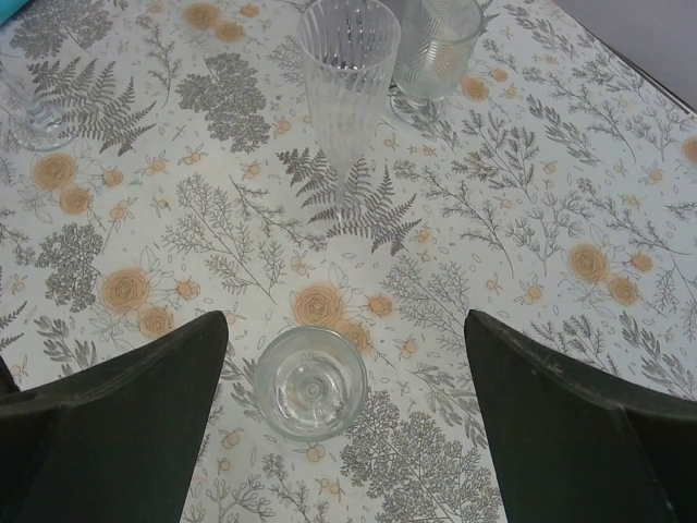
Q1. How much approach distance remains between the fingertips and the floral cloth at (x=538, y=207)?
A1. 24.1 cm

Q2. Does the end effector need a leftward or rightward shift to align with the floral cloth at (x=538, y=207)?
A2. Right

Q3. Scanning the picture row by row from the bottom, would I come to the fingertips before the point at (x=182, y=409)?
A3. No

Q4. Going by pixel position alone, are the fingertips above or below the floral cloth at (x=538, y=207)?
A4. Below

